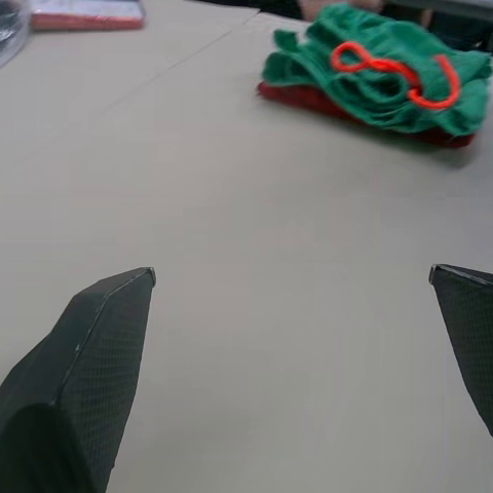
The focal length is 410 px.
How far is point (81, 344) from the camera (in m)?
0.062
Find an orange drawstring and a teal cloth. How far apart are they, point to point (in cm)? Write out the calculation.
Orange drawstring: pixel (368, 62), depth ≈ 40.1 cm
Teal cloth: pixel (370, 95), depth ≈ 39.7 cm
Difference in the image plane ≈ 3.5 cm
Depth difference = 40.1 - 39.7 = 0.4 cm
Total distance = sqrt(difference in the image plane^2 + depth difference^2) = sqrt(3.5^2 + 0.4^2) = 3.5 cm
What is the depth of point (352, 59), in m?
0.415
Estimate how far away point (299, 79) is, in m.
0.429
